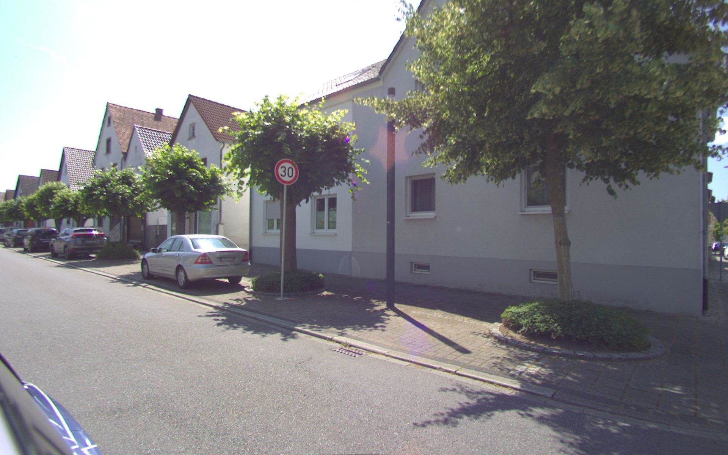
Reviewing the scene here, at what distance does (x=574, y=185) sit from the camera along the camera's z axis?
8.43 m

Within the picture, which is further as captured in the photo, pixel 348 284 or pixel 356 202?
pixel 356 202

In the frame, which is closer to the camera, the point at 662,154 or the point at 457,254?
the point at 662,154

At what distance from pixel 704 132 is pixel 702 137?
0.70 feet

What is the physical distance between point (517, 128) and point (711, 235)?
5.64 metres

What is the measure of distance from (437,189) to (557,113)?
7665mm

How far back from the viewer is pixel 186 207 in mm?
14527

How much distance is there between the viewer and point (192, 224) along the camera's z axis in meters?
21.9

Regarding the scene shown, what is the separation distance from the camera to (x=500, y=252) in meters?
9.51

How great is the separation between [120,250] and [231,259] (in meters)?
12.2

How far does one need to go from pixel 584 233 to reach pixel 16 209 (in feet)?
177

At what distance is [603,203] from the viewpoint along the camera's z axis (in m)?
8.04

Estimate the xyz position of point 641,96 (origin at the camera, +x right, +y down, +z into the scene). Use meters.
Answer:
(2.75, -1.22, 3.67)

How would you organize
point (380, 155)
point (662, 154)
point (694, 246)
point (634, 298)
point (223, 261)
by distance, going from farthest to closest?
point (380, 155)
point (223, 261)
point (634, 298)
point (694, 246)
point (662, 154)

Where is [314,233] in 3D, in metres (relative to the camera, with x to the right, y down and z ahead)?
(-1.68, 0.29, 14.62)

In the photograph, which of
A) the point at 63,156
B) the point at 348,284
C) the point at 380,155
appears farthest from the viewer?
the point at 63,156

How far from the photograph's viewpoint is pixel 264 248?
55.0 ft

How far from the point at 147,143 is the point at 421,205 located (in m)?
24.0

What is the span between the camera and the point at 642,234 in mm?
7589

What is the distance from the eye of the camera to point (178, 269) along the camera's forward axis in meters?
9.98

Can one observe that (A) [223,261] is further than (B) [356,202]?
No

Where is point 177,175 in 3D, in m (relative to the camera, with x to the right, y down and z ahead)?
(-6.68, -1.81, 13.98)

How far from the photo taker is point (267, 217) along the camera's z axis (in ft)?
55.5
